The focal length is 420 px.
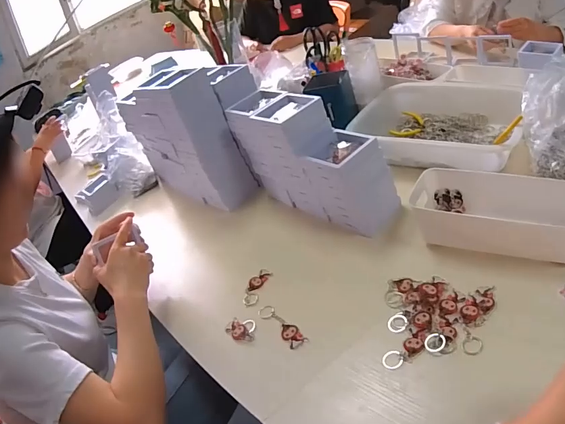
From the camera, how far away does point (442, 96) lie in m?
0.814

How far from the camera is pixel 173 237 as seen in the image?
0.864m

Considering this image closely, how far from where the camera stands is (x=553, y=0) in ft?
3.092

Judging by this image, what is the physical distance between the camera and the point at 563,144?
55.0cm

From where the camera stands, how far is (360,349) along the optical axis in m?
0.498

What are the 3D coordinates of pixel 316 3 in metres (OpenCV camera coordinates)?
(0.111, -0.951, 1.747)

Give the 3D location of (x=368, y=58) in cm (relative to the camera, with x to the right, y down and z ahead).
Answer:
(17.5, -33.2, 84.6)

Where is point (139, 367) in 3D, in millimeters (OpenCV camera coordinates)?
(-202, 204, 513)

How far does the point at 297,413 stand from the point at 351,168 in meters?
0.340

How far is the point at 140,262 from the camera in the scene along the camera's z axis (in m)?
0.639

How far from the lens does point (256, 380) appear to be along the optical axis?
1.710ft

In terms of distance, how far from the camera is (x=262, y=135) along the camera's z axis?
0.673m

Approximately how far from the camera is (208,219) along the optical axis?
2.846 feet
